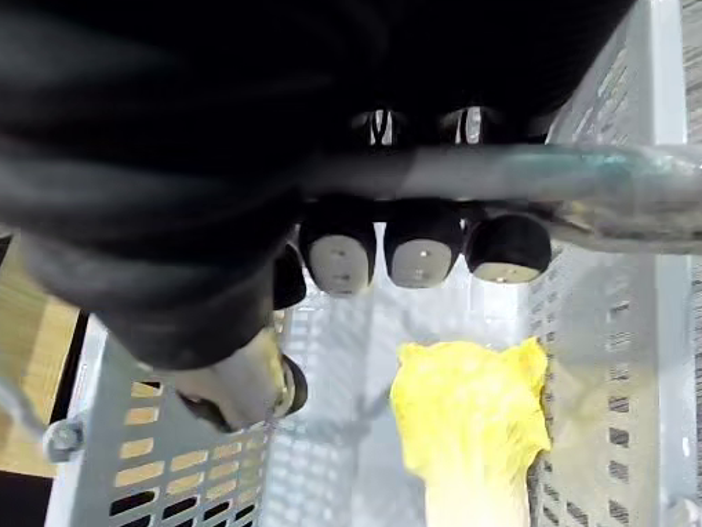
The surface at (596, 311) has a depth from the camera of 0.187 m.
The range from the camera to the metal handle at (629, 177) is 0.073 m.
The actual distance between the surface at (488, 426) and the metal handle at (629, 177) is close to 0.205 m.
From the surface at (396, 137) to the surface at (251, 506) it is 0.319 m.
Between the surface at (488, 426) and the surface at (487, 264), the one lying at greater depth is the surface at (488, 426).
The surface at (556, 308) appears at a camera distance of 0.241 m.
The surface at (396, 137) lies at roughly 0.084 m from the camera.
